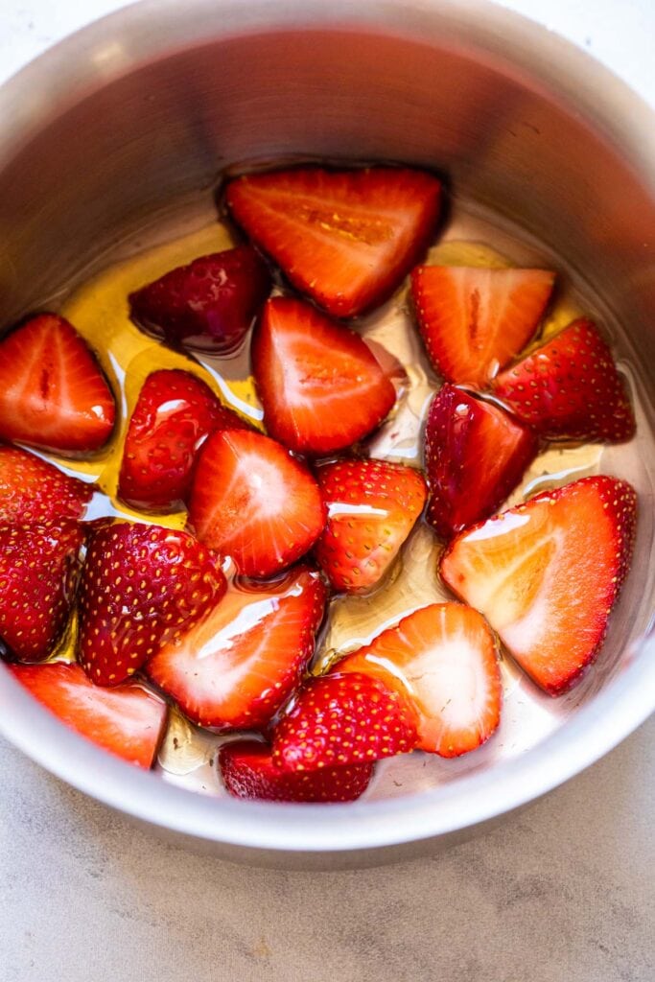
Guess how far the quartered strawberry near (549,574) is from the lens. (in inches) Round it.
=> 11 inches
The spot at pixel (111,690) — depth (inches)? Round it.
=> 10 inches
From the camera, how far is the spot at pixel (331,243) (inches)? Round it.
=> 11 inches
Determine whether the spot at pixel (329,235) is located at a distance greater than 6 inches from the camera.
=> yep
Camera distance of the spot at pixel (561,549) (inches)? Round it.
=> 11 inches
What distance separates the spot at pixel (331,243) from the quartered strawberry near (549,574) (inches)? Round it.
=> 3 inches
